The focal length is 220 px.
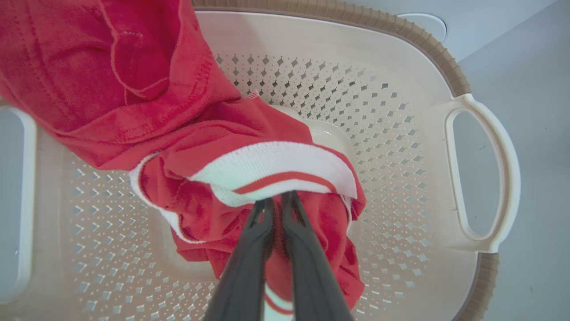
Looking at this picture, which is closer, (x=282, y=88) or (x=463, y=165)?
(x=282, y=88)

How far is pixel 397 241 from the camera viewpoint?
0.661 ft

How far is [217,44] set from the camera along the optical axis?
173 millimetres

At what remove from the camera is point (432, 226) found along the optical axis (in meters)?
0.180

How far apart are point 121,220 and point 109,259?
3.4cm

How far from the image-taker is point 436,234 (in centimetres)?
17.6

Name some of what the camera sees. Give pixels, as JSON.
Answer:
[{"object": "white band", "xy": [275, 160]}]

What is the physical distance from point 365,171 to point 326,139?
6.8 centimetres

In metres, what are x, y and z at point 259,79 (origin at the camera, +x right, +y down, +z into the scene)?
(-0.027, -0.091, 0.212)

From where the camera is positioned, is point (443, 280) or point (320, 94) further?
point (320, 94)

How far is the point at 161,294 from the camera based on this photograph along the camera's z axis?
0.178m

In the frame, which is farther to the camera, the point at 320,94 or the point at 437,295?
the point at 320,94

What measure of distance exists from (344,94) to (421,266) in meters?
0.176

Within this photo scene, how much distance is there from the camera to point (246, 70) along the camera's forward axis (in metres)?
0.201

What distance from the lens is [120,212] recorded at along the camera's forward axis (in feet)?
0.609

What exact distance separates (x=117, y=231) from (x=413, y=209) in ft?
0.860

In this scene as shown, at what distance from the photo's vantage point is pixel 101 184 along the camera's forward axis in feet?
0.555

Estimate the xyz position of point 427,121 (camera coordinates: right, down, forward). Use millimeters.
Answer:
(122, -42, 183)
